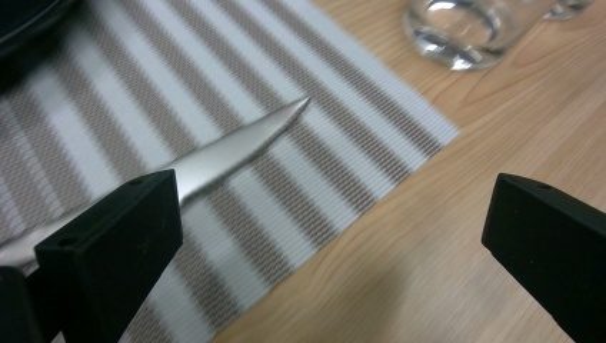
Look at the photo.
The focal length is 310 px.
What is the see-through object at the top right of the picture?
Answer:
It is a clear drinking glass.
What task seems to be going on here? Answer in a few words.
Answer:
Setting or clearing a table
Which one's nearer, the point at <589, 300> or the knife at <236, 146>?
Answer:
The point at <589, 300>.
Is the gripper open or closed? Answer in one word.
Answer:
Open
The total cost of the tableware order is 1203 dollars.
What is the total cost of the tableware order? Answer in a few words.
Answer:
1203 dollars
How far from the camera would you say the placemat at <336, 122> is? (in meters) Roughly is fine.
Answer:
~0.15 metres.
